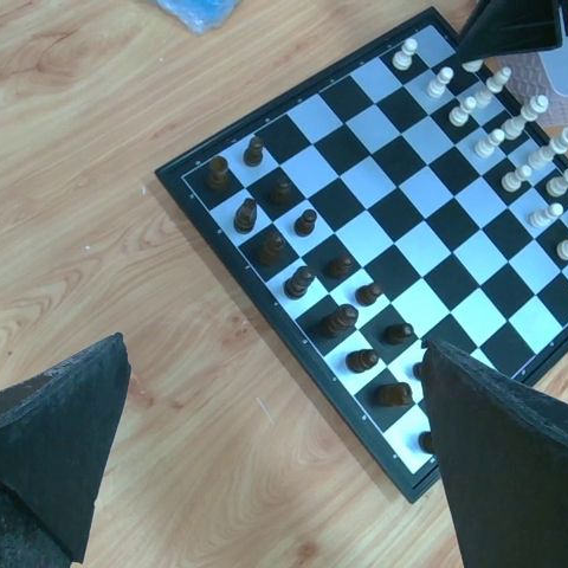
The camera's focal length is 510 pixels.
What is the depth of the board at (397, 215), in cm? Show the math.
Real size ≈ 31.3 cm
Opposite edges: (294, 87), (533, 382)
Apparent size = sqrt((533 - 294)^2 + (382 - 87)^2) = 380 px
Depth = focal length * real size / apparent size = 510 * 31.3 / 380 = 42.0 cm
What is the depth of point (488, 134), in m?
0.461
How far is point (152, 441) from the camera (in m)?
0.369
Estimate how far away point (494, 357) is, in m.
0.407
